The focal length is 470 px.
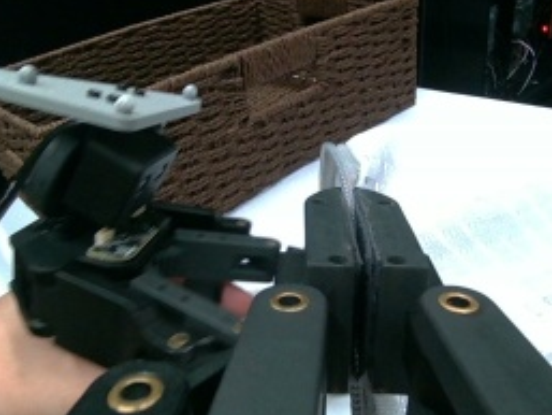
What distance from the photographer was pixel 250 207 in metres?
0.395

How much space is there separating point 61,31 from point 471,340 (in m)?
0.987

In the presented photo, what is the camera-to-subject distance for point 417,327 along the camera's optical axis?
71 mm

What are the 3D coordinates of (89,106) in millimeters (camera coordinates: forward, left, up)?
(146, 57, 31)

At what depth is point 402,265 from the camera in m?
0.077

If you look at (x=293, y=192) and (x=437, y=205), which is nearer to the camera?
(x=437, y=205)

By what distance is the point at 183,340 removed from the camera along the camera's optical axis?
15.6cm

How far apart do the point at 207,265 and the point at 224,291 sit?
0.062 ft

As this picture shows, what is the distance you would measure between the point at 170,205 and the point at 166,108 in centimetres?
5.8

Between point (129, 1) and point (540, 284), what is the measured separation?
3.084 ft

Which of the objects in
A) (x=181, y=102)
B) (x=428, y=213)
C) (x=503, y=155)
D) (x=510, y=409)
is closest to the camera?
(x=510, y=409)

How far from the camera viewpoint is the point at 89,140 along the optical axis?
15.7 centimetres

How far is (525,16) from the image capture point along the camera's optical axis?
1595 millimetres

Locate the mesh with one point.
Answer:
[338, 166]

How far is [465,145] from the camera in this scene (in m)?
0.415

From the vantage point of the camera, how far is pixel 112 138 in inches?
6.37

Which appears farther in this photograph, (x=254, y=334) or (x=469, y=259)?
(x=469, y=259)

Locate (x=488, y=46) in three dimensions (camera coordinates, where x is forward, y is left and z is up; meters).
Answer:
(1.524, -0.716, 0.542)
